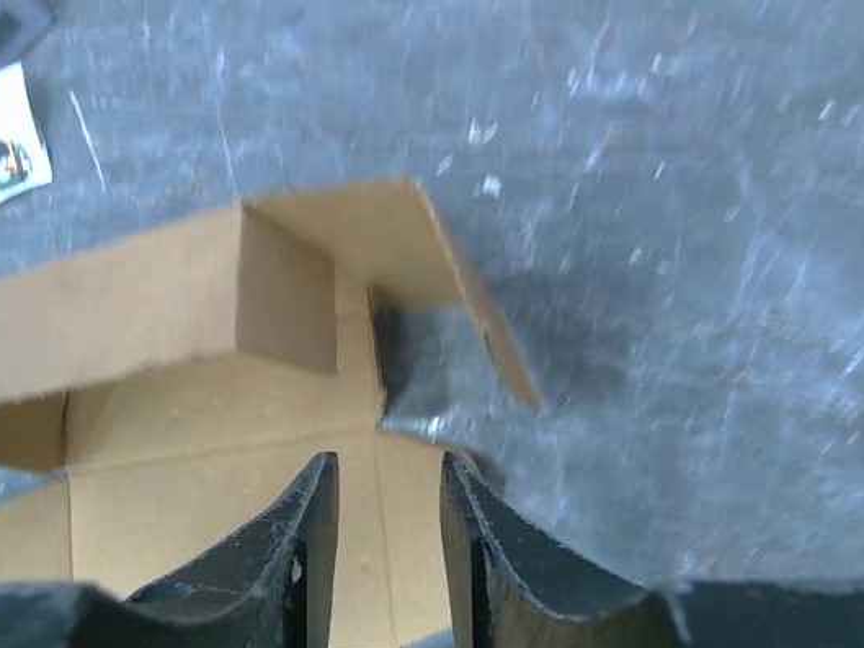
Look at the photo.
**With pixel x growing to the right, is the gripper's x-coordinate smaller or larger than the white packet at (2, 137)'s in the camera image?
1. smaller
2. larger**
2

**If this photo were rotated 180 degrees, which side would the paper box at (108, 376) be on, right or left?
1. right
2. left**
1

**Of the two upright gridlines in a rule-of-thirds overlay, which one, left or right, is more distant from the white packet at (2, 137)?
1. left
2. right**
2

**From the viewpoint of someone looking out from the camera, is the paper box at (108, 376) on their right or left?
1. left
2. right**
1

